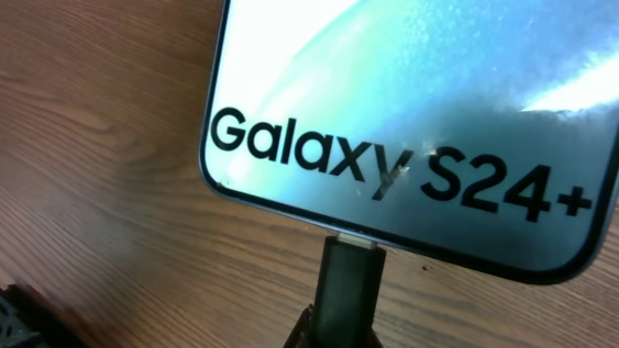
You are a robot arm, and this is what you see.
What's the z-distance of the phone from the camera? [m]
In camera coordinates, the phone has a depth of 0.060 metres.
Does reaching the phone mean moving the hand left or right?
Horizontally, the phone is offset from the gripper to the right.
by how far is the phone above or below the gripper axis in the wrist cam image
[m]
The vertical component of the phone's offset from the gripper axis, in the wrist image, is 0.058 metres up.
